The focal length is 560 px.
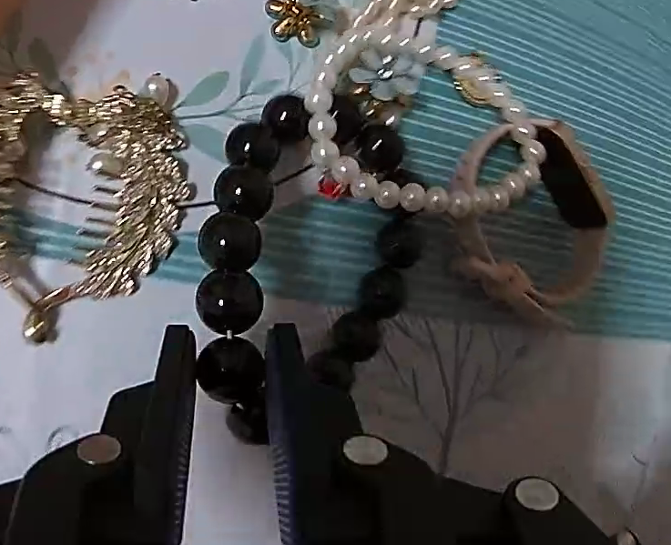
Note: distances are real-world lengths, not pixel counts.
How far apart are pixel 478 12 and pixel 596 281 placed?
0.115 metres

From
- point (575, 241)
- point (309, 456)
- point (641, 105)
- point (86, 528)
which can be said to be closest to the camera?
point (86, 528)

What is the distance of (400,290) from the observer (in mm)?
165

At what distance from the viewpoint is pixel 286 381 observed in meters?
0.101

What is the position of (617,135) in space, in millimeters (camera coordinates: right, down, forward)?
(125, -54, 217)

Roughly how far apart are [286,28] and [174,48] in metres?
0.036

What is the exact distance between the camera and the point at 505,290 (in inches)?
7.01

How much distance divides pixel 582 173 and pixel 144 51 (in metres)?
0.150

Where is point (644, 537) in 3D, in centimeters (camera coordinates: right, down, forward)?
(16.6, 13.9, 23.5)

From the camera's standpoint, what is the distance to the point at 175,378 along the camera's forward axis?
0.312 ft

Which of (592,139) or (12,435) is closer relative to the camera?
(12,435)

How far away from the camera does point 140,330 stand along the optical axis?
15.4 centimetres

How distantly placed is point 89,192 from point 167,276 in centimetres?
3.3

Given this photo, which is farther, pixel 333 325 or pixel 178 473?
pixel 333 325

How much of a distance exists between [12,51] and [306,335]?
126mm

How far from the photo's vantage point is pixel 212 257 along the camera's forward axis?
0.421 feet

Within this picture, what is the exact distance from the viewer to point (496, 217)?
19.4cm

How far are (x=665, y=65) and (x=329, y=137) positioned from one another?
200 millimetres

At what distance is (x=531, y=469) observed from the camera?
8.03 inches

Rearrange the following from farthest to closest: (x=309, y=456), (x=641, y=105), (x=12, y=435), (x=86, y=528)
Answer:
(x=641, y=105) > (x=12, y=435) > (x=309, y=456) > (x=86, y=528)

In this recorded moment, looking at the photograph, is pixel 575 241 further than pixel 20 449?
Yes

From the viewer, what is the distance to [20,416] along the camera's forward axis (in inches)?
5.60

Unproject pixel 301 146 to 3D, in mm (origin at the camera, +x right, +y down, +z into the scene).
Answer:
(-10, -38, 169)
